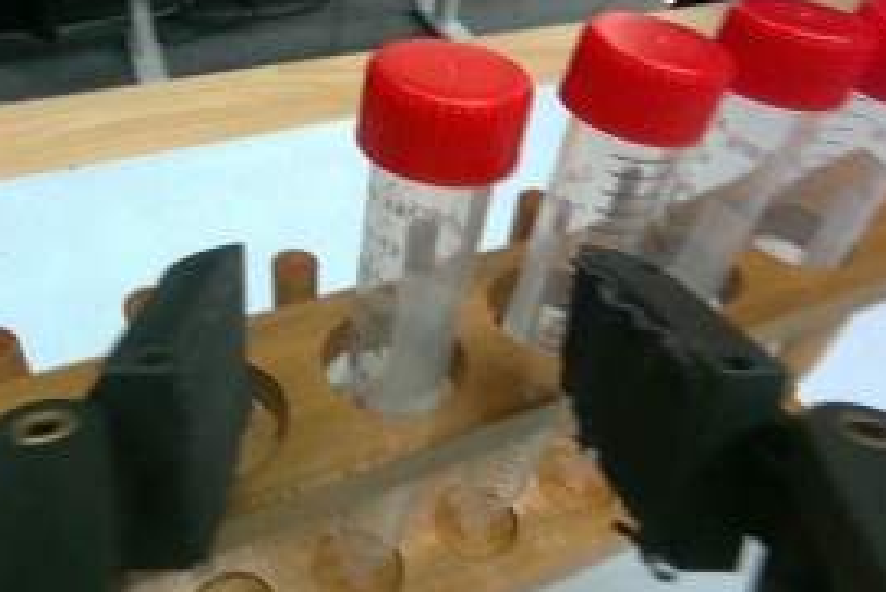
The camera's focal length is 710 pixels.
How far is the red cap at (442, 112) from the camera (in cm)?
8.4
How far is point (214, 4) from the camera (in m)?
1.86
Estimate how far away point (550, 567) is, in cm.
16.4
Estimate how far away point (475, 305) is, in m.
0.12
